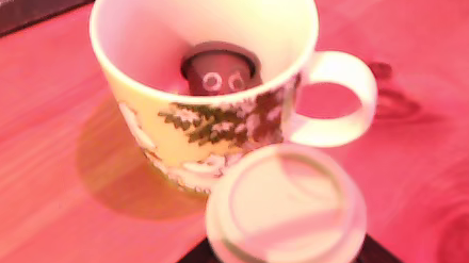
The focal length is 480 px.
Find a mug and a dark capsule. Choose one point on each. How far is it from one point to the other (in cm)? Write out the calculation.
Mug: pixel (204, 39), depth ≈ 23.1 cm
Dark capsule: pixel (221, 69), depth ≈ 22.1 cm
Gap in the image plane ≈ 1.8 cm
Depth gap = 23.1 - 22.1 = 1.0 cm
Distance = √(gap in the image plane² + depth gap²) = √(1.8² + 1.0²) = 2.1 cm
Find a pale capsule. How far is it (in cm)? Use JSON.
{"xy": [286, 213], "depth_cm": 10.8}
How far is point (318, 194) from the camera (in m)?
0.111
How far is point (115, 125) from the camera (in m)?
0.242
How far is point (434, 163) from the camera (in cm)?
24.0
